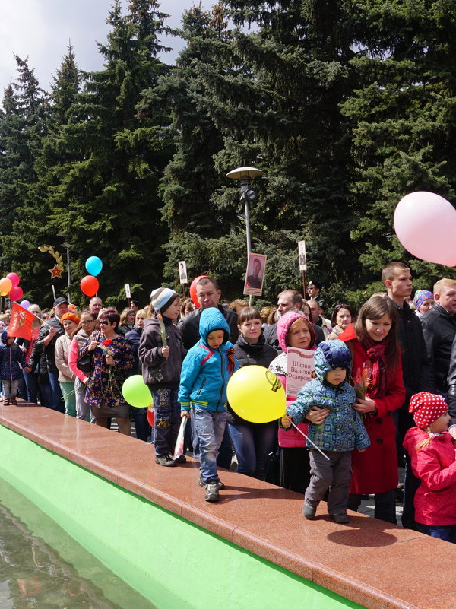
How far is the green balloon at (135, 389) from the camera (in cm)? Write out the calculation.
Endpoints: (136, 374), (136, 407)
Physical size ≈ 34.2 cm
Apparent size = 407 - 374 = 33 px
Focal length ≈ 650 px
Distance from the camera = focal length * physical size / apparent size = 650 * 34.2 / 33 = 673.6 cm
